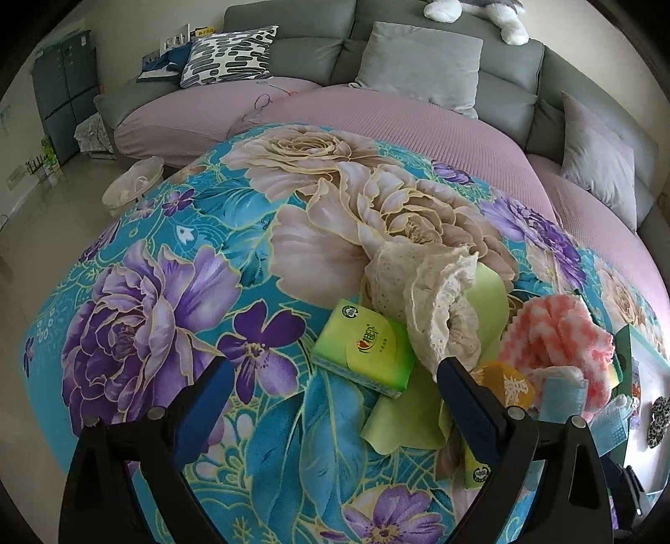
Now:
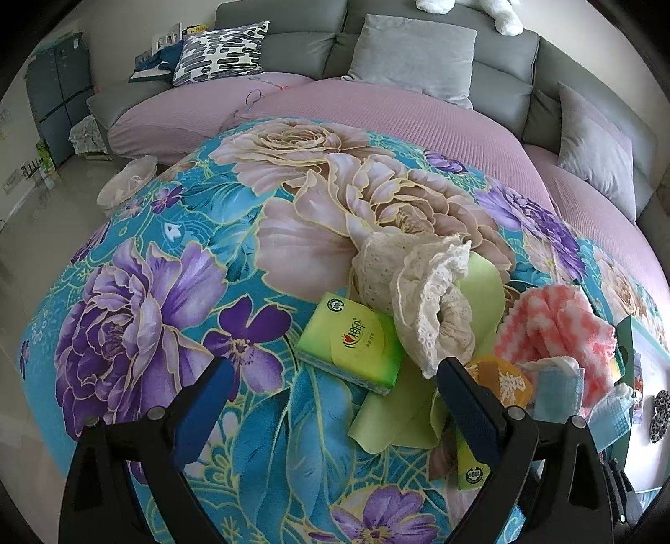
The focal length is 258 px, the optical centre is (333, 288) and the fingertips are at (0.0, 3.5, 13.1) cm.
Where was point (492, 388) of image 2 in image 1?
[493, 389]
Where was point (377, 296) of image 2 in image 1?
[389, 303]
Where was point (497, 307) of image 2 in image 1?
[502, 315]
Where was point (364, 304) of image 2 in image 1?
[376, 310]
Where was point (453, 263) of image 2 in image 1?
[462, 273]
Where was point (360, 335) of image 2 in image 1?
[374, 341]
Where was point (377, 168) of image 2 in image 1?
[387, 178]
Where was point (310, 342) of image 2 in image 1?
[325, 347]
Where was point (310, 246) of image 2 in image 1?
[323, 254]
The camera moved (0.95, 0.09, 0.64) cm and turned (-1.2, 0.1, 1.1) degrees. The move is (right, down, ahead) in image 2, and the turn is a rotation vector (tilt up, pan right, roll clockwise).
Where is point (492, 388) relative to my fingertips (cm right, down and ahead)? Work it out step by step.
In image 1: (493, 389)
Lens distortion: too large to triangulate
Depth ≈ 12.2 cm
Right of the camera ≈ 9.4 cm
Down from the camera ≈ 5.9 cm
From the fingertips = (right, down, depth) - fingertips = (9.4, 5.9, 12.2) - (0.0, 3.5, 13.1) = (9.4, 2.4, -0.9) cm
Is that point where the fingertips would close? no
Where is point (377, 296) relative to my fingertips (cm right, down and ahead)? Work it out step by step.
In image 1: (389, 303)
Lens distortion: small
Corrected for the turn = (389, 303) rotated by (1.2, -0.1, -1.1) degrees = (389, 297)
Parallax in x = 389 - 377 = 12 px
Pixels from centre = 389 - 333 = 56 px
Depth = (focal length × move right - pixels from centre × move ahead) / parallax = (258 × 0.95 - 56 × 0.64) / 12 = (245.1 - 35.84) / 12 = 209.26 / 12 = 17.4 cm
Right of the camera = (x - centre x) × depth / focal length = (377 - 333) × 17.4 / 258 = 3.0 cm
Down from the camera = (y - centre y) × depth / focal length = (296 - 288) × 17.4 / 258 = 0.5 cm
From the fingertips = (right, down, depth) - fingertips = (3.0, 0.5, 17.4) - (0.0, 3.5, 13.1) = (3.0, -3.0, 4.3) cm
Is that point where the fingertips would close? no
